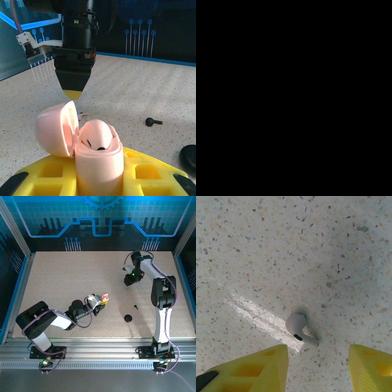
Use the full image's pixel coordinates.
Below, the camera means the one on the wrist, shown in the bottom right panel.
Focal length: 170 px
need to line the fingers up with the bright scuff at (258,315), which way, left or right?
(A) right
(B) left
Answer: B
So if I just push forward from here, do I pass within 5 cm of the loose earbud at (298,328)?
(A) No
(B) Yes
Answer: B
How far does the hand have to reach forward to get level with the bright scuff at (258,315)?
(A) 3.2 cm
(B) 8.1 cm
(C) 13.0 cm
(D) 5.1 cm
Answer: D
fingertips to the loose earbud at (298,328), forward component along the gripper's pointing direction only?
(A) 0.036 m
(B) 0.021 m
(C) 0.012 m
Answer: A
